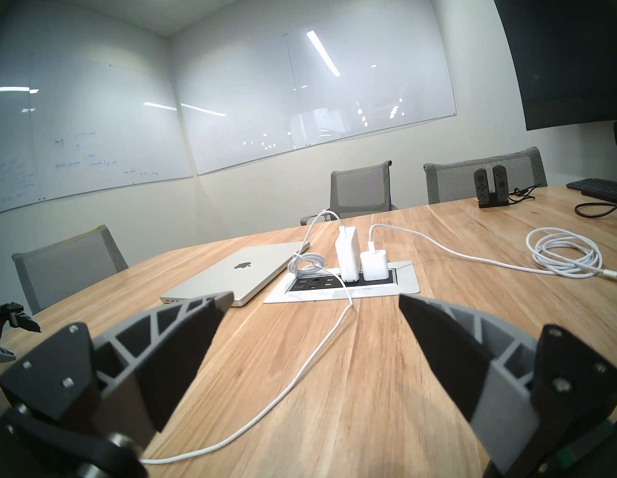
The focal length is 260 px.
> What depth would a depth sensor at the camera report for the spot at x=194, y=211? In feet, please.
9.6 ft
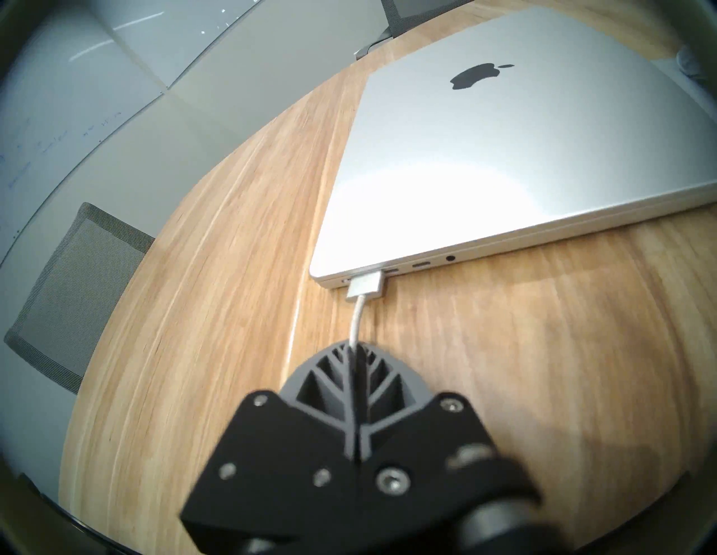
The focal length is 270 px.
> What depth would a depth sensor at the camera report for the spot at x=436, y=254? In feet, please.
0.4 ft
